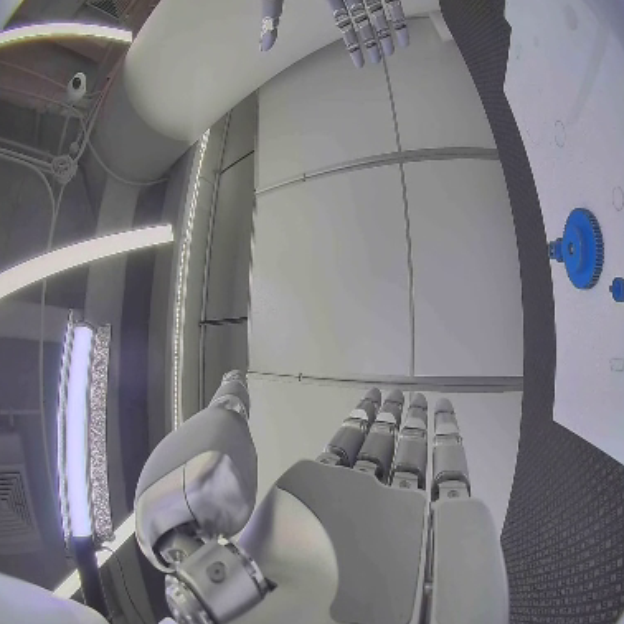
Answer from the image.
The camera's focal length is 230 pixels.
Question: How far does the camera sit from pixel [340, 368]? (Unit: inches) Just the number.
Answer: 40.1

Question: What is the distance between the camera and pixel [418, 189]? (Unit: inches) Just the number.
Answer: 37.6

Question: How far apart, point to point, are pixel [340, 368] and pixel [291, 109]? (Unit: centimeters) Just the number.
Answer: 131.6

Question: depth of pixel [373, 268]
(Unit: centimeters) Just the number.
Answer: 99.9

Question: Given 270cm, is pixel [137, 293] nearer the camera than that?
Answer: yes

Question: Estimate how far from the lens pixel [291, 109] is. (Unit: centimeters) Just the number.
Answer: 124.7

